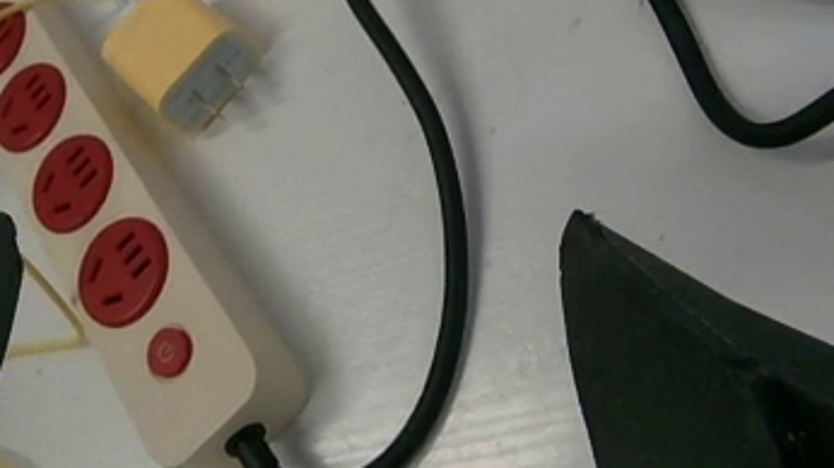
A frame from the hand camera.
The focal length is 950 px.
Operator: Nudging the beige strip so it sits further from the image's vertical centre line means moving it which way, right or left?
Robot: left
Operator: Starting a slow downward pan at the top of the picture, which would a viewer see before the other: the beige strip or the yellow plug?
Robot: the yellow plug
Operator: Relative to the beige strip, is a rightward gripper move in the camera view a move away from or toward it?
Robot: away from
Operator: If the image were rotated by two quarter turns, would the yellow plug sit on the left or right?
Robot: right
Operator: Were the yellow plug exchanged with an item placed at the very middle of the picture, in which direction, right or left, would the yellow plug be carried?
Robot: right
